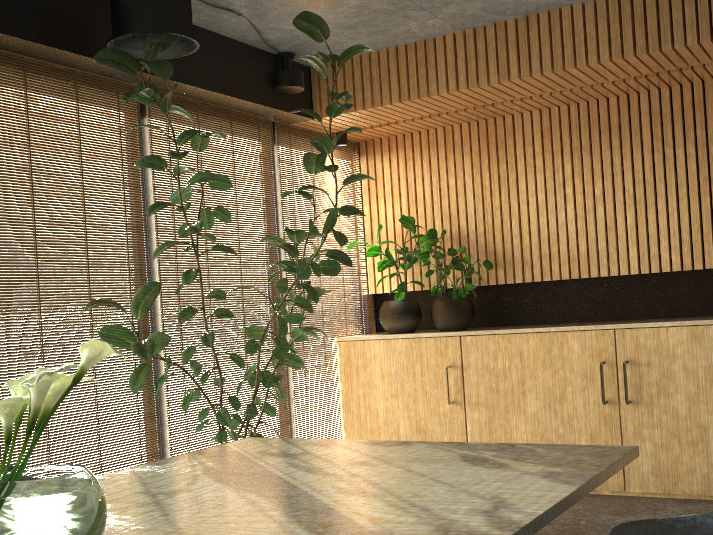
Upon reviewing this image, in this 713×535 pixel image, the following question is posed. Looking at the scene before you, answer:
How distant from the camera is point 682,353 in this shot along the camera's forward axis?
247 inches

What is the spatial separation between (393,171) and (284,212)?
1.38m

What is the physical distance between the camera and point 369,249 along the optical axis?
305 inches

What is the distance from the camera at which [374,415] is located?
24.8ft

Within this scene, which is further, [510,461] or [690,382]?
[690,382]

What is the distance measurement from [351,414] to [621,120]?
330 centimetres

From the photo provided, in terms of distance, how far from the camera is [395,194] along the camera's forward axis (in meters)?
8.15

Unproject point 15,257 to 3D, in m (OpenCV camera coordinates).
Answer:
(-1.90, -0.05, 4.93)

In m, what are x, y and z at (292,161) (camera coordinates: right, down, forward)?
(-0.53, -0.88, 7.40)

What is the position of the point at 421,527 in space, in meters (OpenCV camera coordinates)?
(0.17, 0.67, 2.27)

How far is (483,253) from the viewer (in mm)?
7702

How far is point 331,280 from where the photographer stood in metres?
7.75

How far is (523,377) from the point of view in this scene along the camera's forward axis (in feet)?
22.5

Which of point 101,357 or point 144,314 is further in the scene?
point 144,314

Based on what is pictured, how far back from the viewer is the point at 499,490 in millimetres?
2652

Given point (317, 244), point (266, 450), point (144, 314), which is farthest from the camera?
point (317, 244)

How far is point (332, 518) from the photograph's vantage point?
2427mm

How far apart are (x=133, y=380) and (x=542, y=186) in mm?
3790

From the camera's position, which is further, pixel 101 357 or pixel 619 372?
pixel 619 372

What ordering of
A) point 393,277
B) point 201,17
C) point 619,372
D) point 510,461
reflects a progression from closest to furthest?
point 510,461
point 201,17
point 619,372
point 393,277

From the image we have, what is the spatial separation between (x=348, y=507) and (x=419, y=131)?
19.2 feet

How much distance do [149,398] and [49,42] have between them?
2254 millimetres

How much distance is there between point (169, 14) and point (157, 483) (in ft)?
9.23
